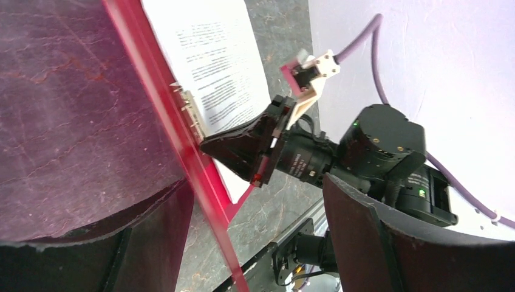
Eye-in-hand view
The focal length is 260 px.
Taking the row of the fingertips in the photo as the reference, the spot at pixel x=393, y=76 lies above it.
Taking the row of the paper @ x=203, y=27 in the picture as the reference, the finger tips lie below it.
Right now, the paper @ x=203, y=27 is 12.3 inches from the gripper tips.
